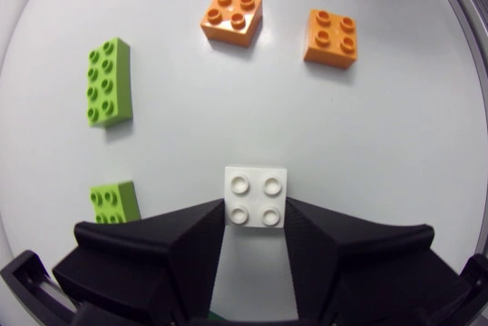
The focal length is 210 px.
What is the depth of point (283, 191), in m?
0.112
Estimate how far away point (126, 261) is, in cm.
3.6
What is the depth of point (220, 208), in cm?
10.0
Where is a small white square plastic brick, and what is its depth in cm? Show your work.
Pixel: (255, 197)
Opposite edges: (224, 196), (285, 198)
Apparent span = √((285 − 224)² + (198 − 196)²) = 61 px
Real span ≈ 3.4 cm
Distance from the camera = focal length × real span / apparent span = 210 × 3.4 / 61 = 11.7 cm
